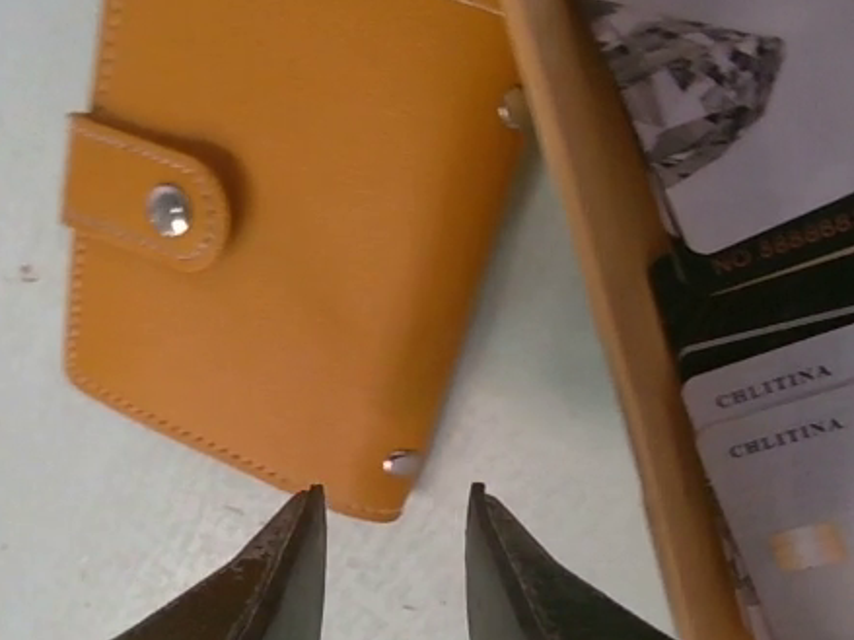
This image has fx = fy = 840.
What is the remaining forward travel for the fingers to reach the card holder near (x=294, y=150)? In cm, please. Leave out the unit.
4.8
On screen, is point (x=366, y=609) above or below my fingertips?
Below.
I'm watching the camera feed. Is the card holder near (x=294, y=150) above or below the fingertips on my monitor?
Above.
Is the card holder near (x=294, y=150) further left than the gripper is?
Yes.
